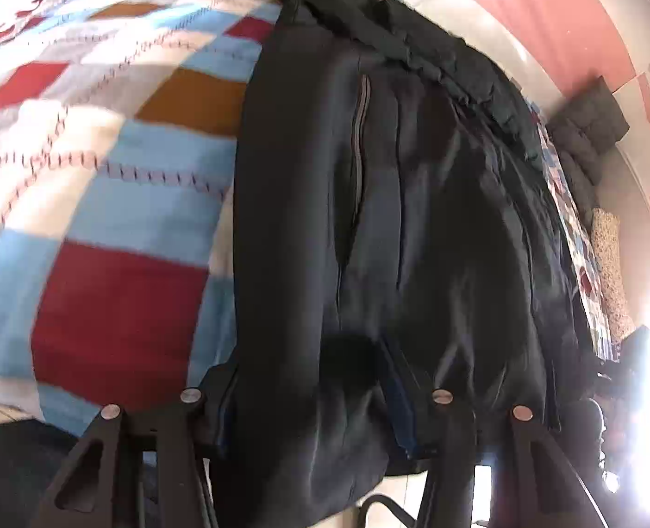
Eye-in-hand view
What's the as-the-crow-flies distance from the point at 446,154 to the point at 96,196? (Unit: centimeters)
around 23.2 cm
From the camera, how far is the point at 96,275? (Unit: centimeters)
around 9.0 cm
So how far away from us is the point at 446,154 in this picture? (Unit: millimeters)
around 199 mm
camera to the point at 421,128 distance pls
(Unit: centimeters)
around 20.2 cm
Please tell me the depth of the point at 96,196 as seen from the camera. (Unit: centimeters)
around 9.8 cm
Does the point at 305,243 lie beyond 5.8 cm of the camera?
yep
